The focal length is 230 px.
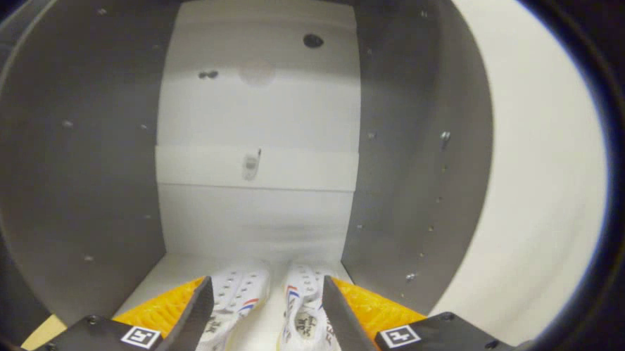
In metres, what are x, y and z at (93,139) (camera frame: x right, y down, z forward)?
(-0.226, -0.050, 0.158)

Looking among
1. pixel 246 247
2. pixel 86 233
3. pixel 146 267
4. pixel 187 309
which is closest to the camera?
pixel 187 309

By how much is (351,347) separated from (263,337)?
16.9 centimetres

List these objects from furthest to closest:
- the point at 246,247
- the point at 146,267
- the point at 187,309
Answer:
1. the point at 246,247
2. the point at 146,267
3. the point at 187,309

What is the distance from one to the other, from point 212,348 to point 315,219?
0.920 ft

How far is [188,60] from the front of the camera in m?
0.306

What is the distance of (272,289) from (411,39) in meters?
0.415

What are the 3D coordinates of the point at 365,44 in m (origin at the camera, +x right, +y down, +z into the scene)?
(0.099, -0.252, 0.324)

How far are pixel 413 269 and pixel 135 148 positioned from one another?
15.32 inches

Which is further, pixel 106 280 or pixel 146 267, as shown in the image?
pixel 146 267

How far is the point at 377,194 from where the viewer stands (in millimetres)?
307

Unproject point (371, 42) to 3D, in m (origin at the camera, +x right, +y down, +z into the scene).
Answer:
(0.104, -0.242, 0.302)

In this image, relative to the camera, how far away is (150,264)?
0.275m

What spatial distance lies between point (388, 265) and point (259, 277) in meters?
0.174

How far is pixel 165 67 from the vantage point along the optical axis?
299 mm

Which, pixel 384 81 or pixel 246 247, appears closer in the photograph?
pixel 384 81

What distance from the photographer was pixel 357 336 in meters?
0.077

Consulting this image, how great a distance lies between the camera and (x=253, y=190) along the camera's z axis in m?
0.356

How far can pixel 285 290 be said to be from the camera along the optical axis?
27.8cm

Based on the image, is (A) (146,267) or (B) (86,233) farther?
(A) (146,267)

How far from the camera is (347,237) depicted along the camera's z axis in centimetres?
39.2

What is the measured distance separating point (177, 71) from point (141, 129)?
13.6cm

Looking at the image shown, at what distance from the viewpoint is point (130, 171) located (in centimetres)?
24.2
